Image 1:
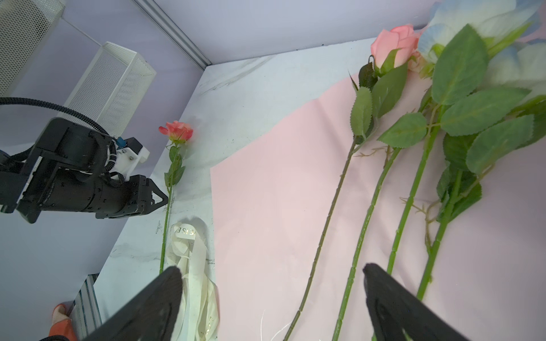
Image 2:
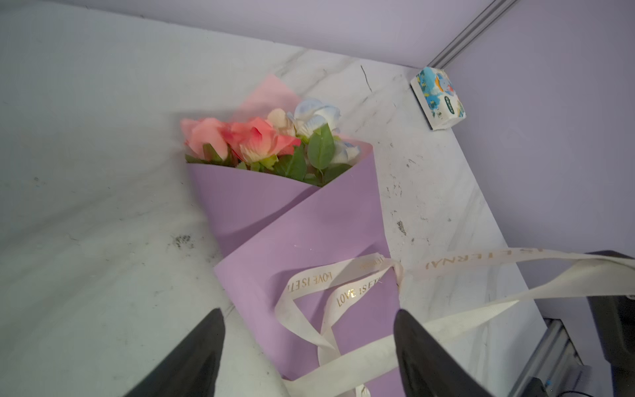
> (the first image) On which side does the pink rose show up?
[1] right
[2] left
1
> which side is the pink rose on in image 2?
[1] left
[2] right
1
